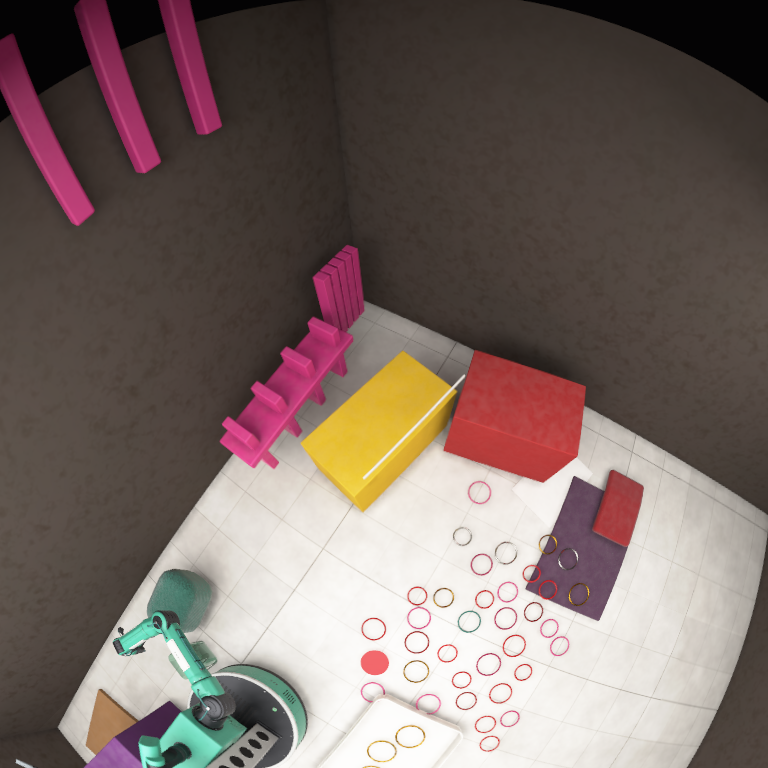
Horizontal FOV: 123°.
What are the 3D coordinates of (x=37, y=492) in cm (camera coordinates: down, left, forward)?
(40.8, 130.3, 85.0)

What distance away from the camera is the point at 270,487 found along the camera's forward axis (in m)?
1.909

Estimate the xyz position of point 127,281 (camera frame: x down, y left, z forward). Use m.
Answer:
(-0.348, 0.871, 0.965)

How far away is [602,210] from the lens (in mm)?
1124

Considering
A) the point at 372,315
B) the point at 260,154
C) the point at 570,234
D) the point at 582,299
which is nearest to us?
the point at 260,154

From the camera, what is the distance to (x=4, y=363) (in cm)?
63.4

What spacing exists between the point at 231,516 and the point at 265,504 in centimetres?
22.3

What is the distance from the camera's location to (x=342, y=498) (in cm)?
187.2

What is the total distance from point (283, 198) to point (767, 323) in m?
2.261

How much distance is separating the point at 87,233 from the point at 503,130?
1.501 meters

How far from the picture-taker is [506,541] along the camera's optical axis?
1.710 m

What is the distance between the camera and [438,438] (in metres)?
2.028

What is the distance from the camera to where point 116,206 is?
792 millimetres

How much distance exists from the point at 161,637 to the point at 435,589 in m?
1.624

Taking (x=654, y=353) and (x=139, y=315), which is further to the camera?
(x=654, y=353)

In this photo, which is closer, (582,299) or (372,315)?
(582,299)

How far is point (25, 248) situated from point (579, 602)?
2.717 meters

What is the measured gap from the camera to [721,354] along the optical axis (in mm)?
1169

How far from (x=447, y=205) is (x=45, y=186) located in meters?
1.613

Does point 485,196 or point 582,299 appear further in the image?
point 582,299

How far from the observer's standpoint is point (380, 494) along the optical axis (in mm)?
1854

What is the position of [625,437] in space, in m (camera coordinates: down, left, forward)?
(0.349, -1.577, 1.954)

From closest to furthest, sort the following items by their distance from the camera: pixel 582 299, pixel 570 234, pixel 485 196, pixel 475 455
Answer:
pixel 570 234, pixel 485 196, pixel 582 299, pixel 475 455
